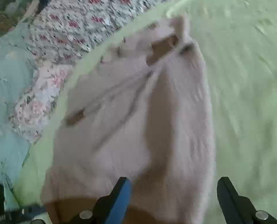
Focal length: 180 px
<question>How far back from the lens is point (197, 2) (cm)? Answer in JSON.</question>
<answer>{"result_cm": 42.0}</answer>
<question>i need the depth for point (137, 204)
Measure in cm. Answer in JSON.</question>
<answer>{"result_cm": 19.4}</answer>
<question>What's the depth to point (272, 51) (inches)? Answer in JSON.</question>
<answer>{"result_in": 6.7}</answer>
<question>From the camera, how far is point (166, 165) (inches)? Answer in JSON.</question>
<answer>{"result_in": 6.6}</answer>
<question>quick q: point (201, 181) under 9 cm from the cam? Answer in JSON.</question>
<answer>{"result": false}</answer>
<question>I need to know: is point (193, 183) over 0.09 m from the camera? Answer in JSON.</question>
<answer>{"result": true}</answer>
